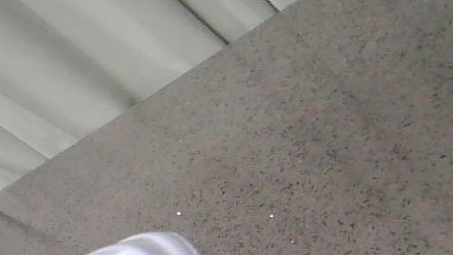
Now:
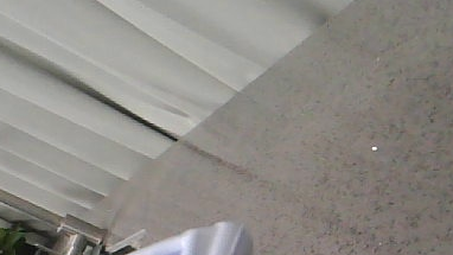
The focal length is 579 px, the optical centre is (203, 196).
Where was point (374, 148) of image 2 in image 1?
[178, 213]
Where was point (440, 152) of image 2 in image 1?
[230, 217]
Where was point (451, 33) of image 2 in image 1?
[236, 126]
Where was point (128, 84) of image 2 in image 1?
out of view
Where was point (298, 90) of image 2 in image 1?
[109, 161]
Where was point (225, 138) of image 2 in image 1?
[35, 202]
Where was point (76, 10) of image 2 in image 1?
out of view
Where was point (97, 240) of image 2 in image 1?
out of view
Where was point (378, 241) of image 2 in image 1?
out of view
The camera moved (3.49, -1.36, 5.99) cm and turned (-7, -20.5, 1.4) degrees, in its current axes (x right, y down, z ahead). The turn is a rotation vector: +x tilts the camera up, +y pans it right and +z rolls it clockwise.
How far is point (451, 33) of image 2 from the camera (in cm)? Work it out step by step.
Same point in image 1: (236, 126)
Lens distortion: small
Without the rotation = (236, 126) rotated by (7, 20.5, -1.4) degrees = (459, 38)
Shift in x = 459 - 451 = 8 px, too small to triangulate
Depth by eye ≈ 44.4 cm
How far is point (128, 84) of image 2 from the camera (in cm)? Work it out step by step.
Same point in image 1: out of view, so can't triangulate
Depth by eye ≈ 89.6 cm
